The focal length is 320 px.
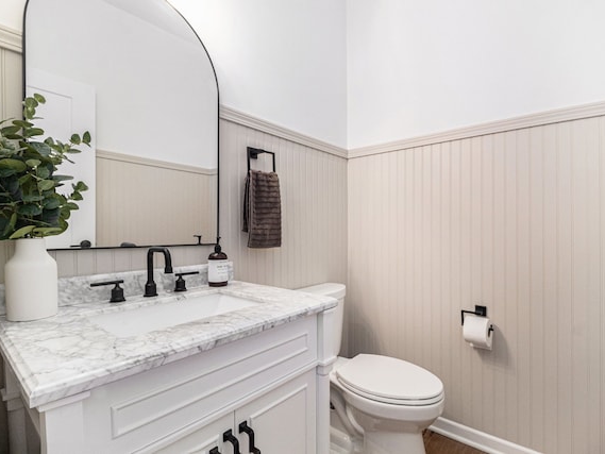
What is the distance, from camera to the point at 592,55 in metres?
1.39

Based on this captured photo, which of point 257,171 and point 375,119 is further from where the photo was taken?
point 375,119

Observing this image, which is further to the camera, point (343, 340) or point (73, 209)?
point (343, 340)

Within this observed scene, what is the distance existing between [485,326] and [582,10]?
1.54m

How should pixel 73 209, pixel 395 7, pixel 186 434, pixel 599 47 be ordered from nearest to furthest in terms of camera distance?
pixel 186 434 → pixel 73 209 → pixel 599 47 → pixel 395 7

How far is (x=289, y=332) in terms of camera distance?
3.19 ft

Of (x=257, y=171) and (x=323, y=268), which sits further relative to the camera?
(x=323, y=268)

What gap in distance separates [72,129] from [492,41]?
195cm

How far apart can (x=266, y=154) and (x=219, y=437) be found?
1.24m

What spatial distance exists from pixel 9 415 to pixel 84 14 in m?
1.23

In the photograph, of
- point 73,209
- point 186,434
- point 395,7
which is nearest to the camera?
point 186,434

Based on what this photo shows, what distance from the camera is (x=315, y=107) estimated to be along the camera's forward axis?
197 cm

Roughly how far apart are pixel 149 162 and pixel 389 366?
143 centimetres

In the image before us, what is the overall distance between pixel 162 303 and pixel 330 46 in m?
1.87

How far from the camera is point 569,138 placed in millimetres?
1441

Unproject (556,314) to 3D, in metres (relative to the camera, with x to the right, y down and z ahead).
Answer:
(1.20, 0.41, 1.46)

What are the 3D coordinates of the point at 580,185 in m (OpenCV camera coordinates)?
(1.27, -0.19, 1.42)

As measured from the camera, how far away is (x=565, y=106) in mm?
1445

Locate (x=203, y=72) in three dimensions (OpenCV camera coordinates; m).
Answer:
(-0.42, -0.66, 1.38)

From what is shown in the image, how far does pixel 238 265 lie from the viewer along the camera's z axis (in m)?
1.52

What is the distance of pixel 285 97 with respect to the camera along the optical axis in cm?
177

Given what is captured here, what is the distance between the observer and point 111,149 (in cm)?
112

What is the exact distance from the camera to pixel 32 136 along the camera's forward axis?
2.95 feet
